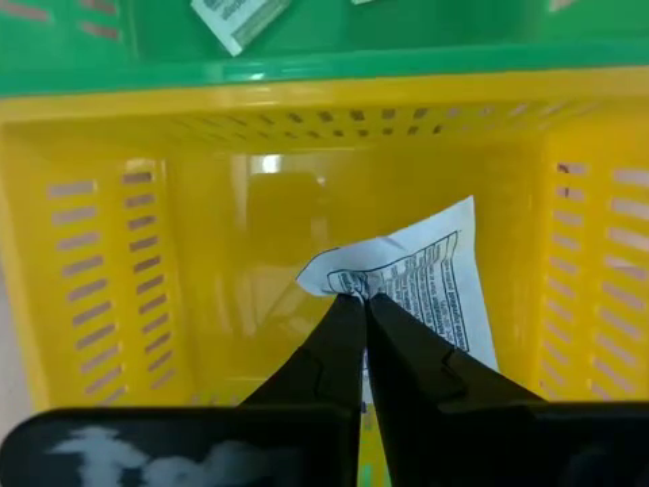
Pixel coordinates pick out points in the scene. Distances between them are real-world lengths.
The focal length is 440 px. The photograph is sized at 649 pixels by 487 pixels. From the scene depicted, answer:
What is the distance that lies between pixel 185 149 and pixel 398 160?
7.1cm

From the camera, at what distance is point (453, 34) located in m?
0.132

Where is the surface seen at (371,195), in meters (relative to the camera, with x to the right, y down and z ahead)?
(0.016, -0.016, 0.149)

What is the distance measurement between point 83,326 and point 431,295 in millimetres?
96

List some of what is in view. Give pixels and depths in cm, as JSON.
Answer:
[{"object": "white sachet", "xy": [425, 287], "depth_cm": 11.4}]

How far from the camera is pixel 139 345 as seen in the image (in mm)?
144

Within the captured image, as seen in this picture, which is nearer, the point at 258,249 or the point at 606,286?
the point at 606,286

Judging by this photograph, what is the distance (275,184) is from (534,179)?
0.086 meters

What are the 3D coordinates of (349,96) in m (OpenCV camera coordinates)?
(0.005, -0.030, 0.090)

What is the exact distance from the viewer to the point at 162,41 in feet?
0.458

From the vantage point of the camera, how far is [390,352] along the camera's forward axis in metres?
0.081

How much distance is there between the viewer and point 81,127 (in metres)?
0.103

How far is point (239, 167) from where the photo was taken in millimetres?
151

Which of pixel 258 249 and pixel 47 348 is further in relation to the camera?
pixel 258 249

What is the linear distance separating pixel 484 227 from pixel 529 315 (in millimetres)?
36

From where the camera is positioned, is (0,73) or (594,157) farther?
(594,157)

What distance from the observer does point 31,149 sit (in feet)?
0.343

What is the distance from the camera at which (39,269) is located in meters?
0.109
